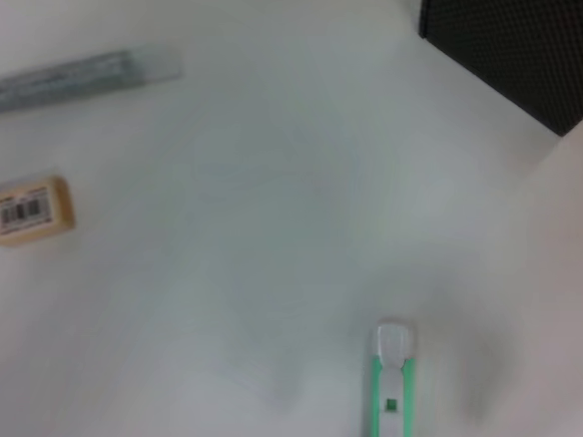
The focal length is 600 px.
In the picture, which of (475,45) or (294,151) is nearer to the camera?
(475,45)

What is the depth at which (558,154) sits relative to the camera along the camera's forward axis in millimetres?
234

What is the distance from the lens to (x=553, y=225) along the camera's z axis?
230 millimetres

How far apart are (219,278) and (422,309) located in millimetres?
81

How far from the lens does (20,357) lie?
0.843 feet

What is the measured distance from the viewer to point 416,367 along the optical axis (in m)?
0.231

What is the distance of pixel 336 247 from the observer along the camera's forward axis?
0.242 metres

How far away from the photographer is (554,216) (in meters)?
0.231

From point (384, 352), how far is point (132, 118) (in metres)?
0.144

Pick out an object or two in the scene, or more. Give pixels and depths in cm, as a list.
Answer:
- table (262,233): 24.8 cm

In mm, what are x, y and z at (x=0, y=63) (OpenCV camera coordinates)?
(-132, -70, 278)

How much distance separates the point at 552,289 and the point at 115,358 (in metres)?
0.173

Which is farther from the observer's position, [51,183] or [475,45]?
[51,183]

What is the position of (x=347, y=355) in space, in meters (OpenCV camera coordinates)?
(0.021, 0.053, 0.236)

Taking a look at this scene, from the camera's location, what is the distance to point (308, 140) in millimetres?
250

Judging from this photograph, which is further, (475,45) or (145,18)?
(145,18)

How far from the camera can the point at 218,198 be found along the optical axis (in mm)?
253

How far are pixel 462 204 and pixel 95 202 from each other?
15.2 cm
